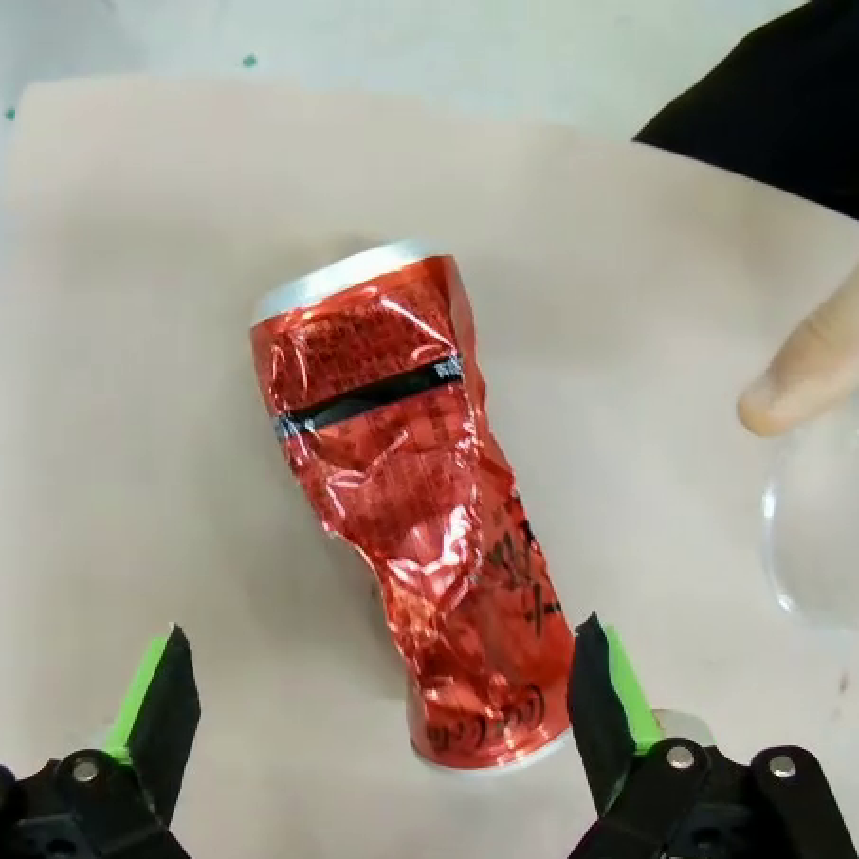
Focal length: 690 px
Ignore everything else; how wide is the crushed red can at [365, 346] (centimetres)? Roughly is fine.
4

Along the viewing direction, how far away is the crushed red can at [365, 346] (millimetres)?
146

